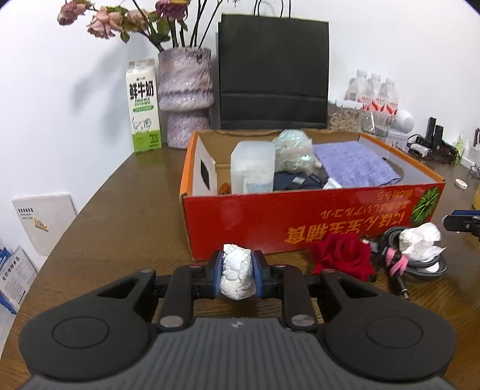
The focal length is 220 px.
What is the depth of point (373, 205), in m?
0.194
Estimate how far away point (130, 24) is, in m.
0.314
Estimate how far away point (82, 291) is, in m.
0.163
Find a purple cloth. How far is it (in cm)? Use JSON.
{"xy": [350, 163], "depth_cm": 28.3}
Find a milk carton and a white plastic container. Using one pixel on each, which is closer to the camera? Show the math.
Milk carton: at (140, 73), depth ~ 42.6 cm
White plastic container: at (252, 160), depth ~ 21.2 cm
Depths: 21.2 < 42.6
Closer to the camera: white plastic container
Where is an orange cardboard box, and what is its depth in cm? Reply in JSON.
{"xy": [279, 221], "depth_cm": 18.8}
